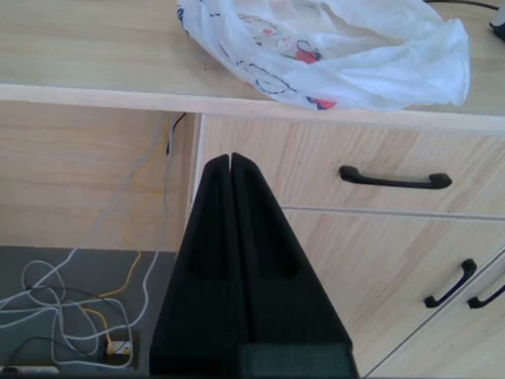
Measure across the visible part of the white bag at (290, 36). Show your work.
Real size ~ 24.0 cm
Endpoints: (193, 36), (466, 36)
Size in pixels = 466 - 193 = 273 px
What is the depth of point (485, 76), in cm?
44.3
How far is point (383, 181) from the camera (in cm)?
41.7
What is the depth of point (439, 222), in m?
0.490
